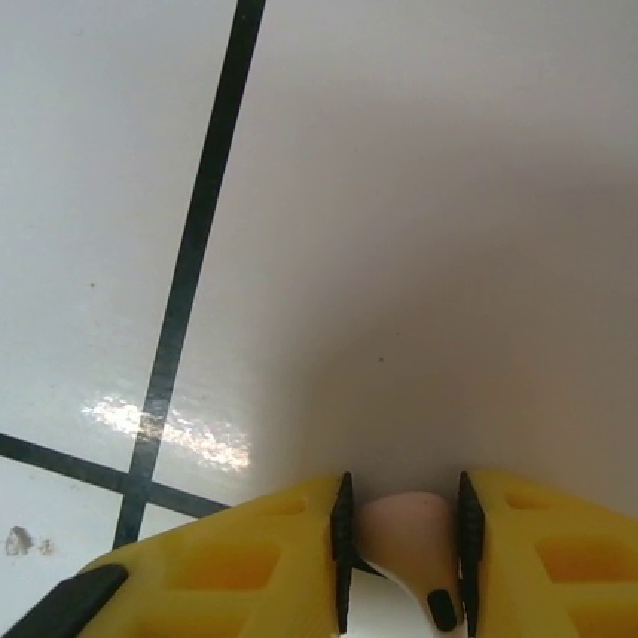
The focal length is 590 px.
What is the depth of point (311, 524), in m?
0.072
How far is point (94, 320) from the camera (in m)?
0.092
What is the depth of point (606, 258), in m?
0.085
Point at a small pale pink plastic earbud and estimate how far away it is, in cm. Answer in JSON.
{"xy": [402, 530], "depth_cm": 9.0}
